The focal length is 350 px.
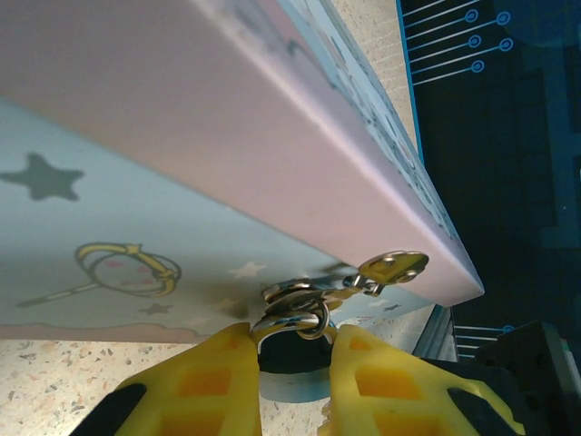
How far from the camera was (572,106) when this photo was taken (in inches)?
19.06

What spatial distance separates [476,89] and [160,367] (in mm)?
610

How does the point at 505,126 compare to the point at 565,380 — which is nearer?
the point at 565,380

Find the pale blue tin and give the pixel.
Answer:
(182, 209)

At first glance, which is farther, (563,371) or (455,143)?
(455,143)

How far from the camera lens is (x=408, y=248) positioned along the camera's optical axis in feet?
0.272

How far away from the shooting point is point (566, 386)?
0.135m

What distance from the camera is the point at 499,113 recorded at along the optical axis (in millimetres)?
531

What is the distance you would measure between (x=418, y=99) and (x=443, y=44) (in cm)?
8.7

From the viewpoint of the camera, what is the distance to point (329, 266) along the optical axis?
8.3 centimetres

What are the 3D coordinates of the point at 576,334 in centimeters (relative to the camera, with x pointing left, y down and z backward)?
(-43.5, 17.8, -53.3)

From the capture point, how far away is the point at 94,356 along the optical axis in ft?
0.410

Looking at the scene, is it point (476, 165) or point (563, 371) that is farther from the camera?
point (476, 165)

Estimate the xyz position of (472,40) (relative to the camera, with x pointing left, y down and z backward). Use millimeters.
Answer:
(-276, -268, -530)

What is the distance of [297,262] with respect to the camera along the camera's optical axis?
0.262 ft

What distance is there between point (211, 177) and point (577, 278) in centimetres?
64.4

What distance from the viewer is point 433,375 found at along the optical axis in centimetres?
6.6

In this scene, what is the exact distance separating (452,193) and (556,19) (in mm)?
271
